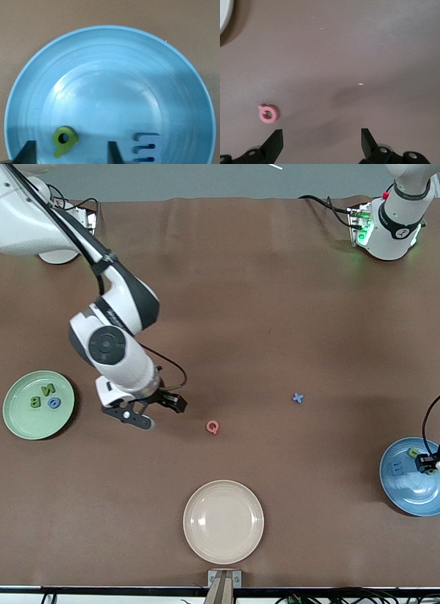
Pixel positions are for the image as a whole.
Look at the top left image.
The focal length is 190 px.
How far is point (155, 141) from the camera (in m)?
0.195
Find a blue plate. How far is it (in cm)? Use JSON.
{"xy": [111, 78], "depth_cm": 19.8}
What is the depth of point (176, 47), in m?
0.199
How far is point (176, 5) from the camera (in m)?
0.198
